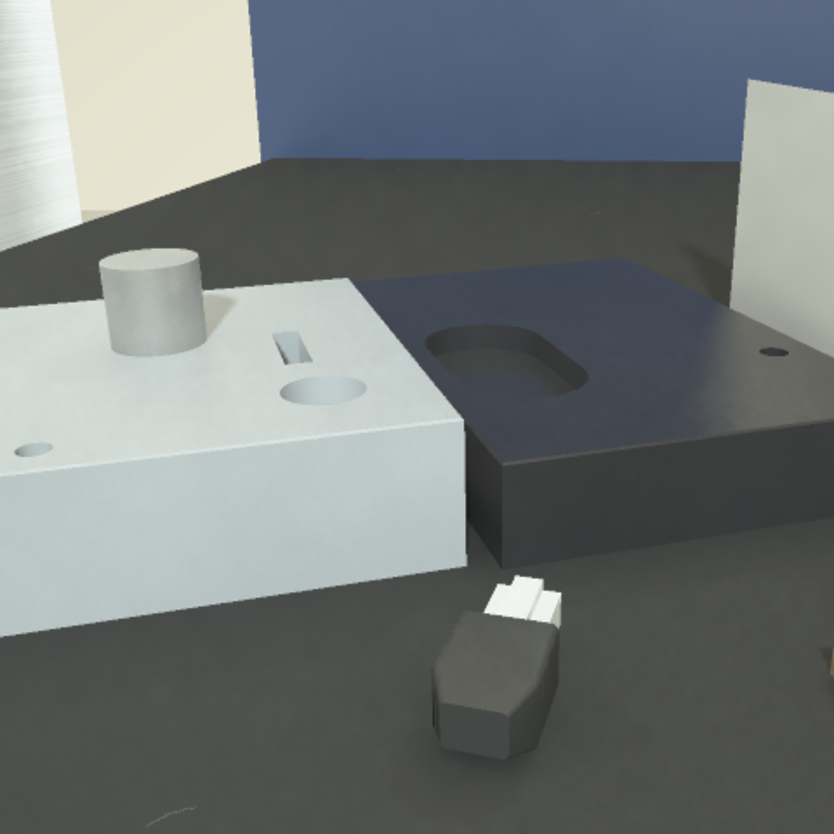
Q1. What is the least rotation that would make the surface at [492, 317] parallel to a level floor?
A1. ~1 deg

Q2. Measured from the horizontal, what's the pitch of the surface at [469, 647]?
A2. ~0 deg

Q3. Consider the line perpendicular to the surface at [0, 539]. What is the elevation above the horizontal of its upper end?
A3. ~0 deg

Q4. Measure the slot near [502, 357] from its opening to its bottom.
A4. ~0.007 meters

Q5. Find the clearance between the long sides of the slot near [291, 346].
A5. ~0.007 meters

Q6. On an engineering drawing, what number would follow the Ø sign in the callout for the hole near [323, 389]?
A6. ~0.019 meters

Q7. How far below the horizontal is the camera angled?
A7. ~21 deg

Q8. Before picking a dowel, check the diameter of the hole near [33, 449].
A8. ~0.007 meters

